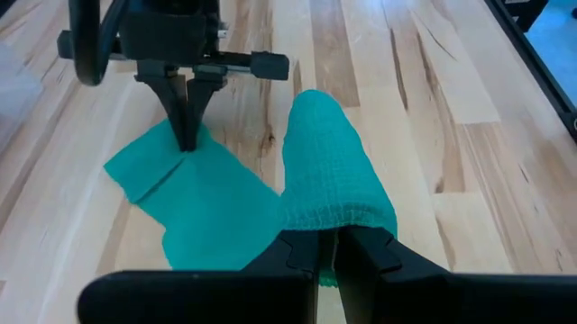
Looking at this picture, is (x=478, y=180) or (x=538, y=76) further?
(x=538, y=76)

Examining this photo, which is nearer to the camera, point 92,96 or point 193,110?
point 193,110

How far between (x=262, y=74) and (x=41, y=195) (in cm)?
24.4

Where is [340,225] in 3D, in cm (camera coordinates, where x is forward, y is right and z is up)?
(8.3, 1.4, -1.7)

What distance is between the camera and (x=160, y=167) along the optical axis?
278 millimetres

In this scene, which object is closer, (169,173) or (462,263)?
(462,263)

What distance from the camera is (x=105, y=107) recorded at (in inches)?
13.25

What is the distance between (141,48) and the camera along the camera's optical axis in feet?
0.623

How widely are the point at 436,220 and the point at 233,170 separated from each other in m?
0.182

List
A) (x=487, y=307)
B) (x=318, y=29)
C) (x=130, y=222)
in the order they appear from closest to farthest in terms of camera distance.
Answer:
(x=487, y=307) < (x=130, y=222) < (x=318, y=29)

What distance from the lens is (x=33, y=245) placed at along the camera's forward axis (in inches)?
9.89

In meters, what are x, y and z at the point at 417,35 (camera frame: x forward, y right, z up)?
(0.358, 0.157, 0.161)

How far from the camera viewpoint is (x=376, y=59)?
1.119 ft

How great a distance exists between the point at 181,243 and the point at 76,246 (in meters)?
0.095

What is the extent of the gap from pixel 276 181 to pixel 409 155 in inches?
4.98

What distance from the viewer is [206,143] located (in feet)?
0.961

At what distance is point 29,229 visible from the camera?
0.853 feet

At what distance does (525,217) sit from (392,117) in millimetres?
140

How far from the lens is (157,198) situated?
264mm

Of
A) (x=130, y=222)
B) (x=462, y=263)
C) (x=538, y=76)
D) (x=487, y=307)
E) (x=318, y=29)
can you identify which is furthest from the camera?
(x=318, y=29)

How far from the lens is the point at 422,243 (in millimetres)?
228

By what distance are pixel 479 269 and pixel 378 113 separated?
164 mm

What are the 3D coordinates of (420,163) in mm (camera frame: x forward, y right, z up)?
(265, 118, 2)
